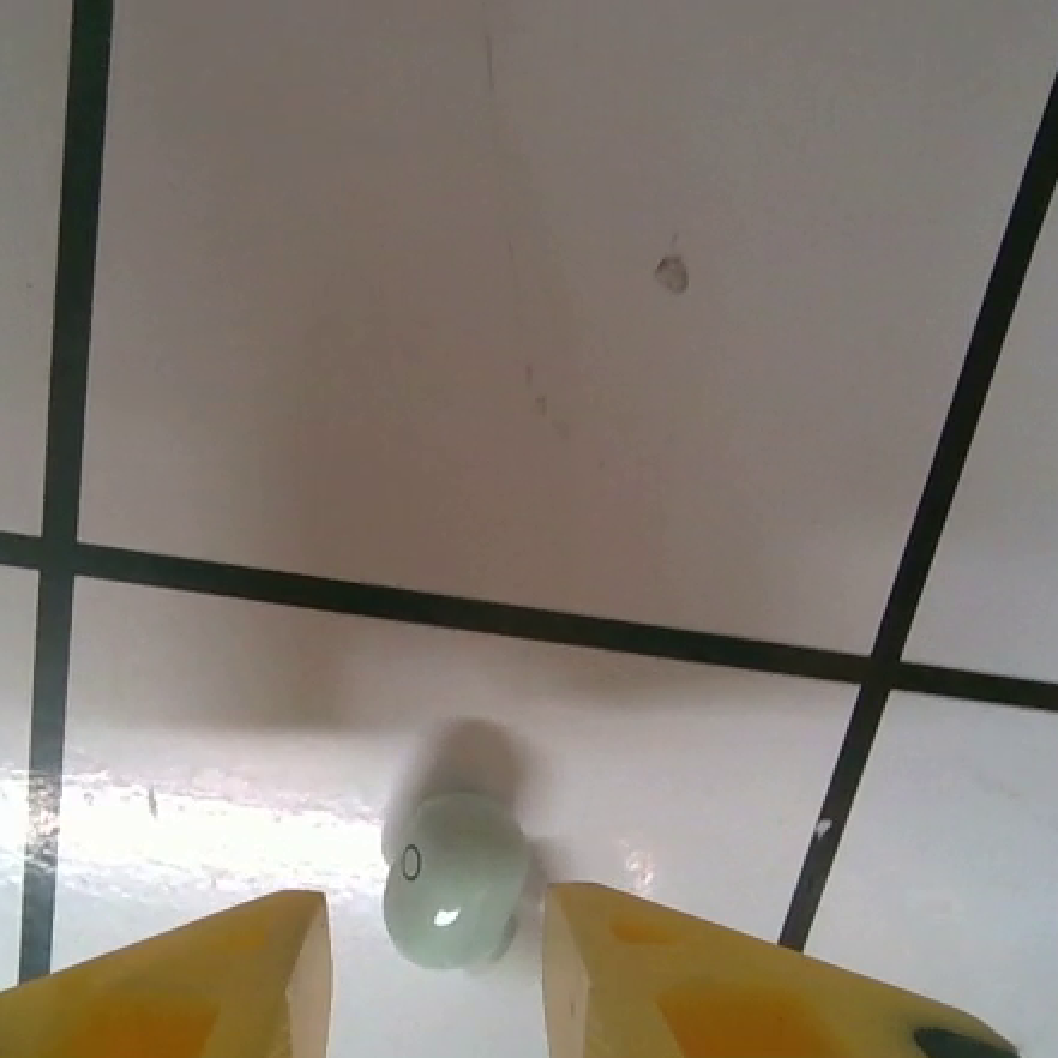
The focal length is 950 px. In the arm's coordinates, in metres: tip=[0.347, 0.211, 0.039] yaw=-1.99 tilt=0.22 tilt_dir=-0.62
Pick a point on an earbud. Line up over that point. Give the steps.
Earbud: pixel (454, 881)
Where the gripper would land: (430, 861)
Gap right in the image ~ 0.003 m
Gap up in the image ~ -0.002 m
Image right, in the arm's axes = (cos(yaw), sin(yaw)) = (cos(-1.99), sin(-1.99)) = (-0.407, -0.913)
Image up, in the arm's axes = (-sin(yaw), cos(yaw)) = (0.913, -0.407)
Move = gap right * image right + gap up * image up = 0.003 * (-0.407, -0.913) + (-0.002) * (0.913, -0.407) = (-0.003, -0.002) m
Target = tip + move = (0.347, 0.211) + (-0.003, -0.002) = (0.344, 0.209) m
Distance to move = sqrt((-0.003)**2 + (-0.002)**2) = 0.004 m
Lined up to begin with (within 0.02 m)? 0.004 < 0.02, so yes
